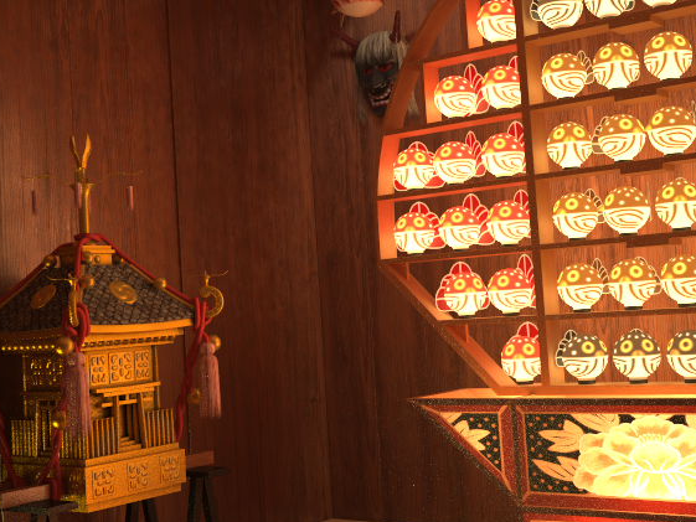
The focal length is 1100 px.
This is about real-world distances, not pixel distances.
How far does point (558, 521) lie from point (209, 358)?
3.79 feet

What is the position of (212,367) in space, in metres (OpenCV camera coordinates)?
(-0.41, 0.33, 3.39)

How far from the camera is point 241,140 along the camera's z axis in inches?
175

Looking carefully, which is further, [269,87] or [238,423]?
[269,87]

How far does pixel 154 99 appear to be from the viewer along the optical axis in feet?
13.4

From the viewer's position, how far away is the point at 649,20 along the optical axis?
10.5ft

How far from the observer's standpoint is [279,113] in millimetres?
4633

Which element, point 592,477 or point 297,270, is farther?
point 297,270

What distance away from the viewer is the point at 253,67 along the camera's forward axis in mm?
4526

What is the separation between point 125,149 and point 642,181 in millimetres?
1846

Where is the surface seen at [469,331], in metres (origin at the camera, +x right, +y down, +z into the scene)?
(0.48, 0.28, 4.30)

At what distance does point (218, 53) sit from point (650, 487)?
2383 mm

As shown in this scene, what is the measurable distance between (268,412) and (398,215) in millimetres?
958

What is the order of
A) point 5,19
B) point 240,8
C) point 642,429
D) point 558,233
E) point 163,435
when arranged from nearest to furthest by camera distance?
point 642,429, point 163,435, point 5,19, point 558,233, point 240,8

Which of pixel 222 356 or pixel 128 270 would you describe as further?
pixel 222 356

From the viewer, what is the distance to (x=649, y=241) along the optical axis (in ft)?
10.5

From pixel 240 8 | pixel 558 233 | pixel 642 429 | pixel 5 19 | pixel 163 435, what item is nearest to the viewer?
pixel 642 429

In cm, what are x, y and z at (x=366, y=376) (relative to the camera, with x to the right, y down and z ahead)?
(8, 48, 461)

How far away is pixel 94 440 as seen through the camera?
3154mm

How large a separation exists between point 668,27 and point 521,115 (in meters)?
0.71

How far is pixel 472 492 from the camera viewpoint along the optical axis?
4.30 meters

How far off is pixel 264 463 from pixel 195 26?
5.73 ft

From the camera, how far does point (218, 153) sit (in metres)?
4.32
